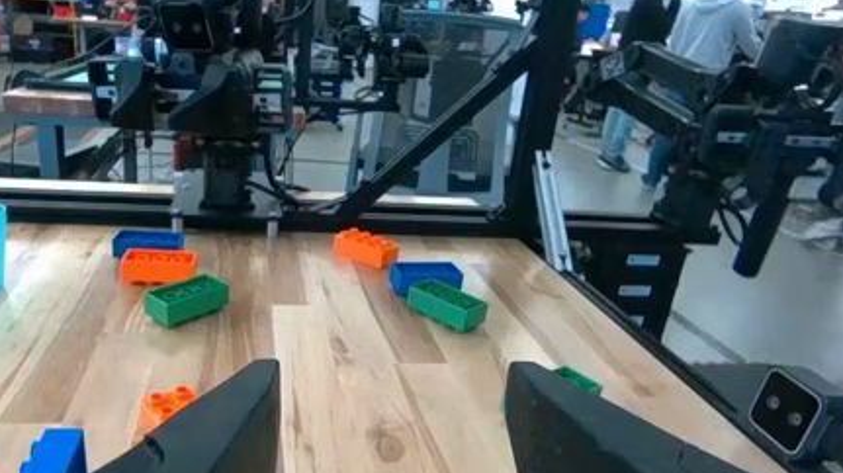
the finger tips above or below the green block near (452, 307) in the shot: Below.
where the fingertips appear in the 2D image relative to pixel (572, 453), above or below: Above.
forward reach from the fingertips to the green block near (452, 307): 406 millimetres.
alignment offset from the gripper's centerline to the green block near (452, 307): 79 millimetres to the right and 149 millimetres down.
